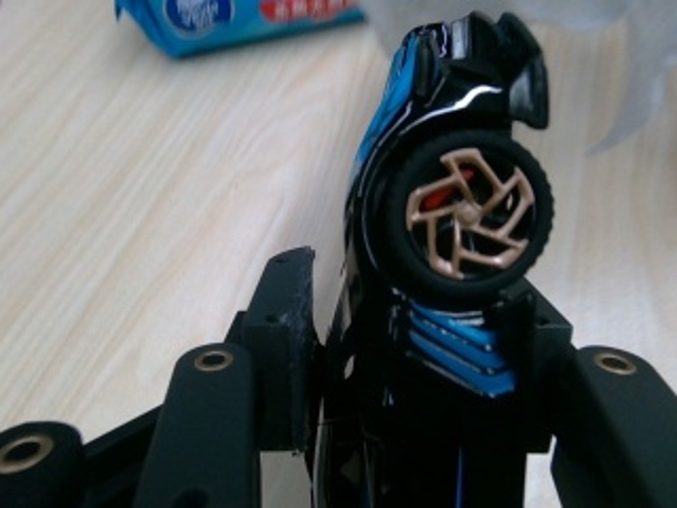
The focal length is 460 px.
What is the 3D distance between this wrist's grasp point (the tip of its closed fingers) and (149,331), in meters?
0.115

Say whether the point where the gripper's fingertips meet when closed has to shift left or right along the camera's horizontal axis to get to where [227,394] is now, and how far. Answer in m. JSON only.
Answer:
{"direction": "left", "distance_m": 0.027}

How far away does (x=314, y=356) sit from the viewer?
0.280 feet

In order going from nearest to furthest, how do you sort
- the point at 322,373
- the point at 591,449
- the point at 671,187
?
1. the point at 591,449
2. the point at 322,373
3. the point at 671,187

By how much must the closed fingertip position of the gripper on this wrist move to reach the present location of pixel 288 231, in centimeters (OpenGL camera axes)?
(-3.3, 1.6, -8.7)

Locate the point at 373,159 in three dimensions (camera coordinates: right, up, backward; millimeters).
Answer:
(6, 15, -74)

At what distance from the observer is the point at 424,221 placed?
0.241ft

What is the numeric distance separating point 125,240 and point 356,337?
0.534 feet

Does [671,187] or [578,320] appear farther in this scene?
[671,187]

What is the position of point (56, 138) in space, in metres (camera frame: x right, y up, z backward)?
(-0.151, 0.062, -0.244)

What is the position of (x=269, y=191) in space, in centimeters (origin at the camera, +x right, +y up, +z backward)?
(-3.1, 2.9, -21.1)

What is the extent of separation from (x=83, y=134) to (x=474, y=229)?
239 millimetres

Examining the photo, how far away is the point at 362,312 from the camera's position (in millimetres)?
77

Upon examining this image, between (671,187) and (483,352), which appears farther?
(671,187)

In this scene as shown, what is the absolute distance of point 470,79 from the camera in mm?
73

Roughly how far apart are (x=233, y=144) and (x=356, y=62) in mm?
82

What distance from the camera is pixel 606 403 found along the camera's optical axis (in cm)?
6.0

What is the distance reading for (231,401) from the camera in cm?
6.2

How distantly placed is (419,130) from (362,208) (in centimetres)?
1.5

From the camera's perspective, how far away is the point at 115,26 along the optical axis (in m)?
0.289

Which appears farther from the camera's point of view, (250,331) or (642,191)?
(642,191)

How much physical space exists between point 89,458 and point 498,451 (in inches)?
2.39

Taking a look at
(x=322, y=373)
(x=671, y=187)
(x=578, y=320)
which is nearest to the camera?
(x=322, y=373)

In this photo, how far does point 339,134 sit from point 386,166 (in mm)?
156

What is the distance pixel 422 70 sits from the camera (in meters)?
0.075

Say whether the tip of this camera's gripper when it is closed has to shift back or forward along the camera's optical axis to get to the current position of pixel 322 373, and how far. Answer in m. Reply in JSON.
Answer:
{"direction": "back", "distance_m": 0.028}

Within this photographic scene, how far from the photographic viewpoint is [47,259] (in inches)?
8.10
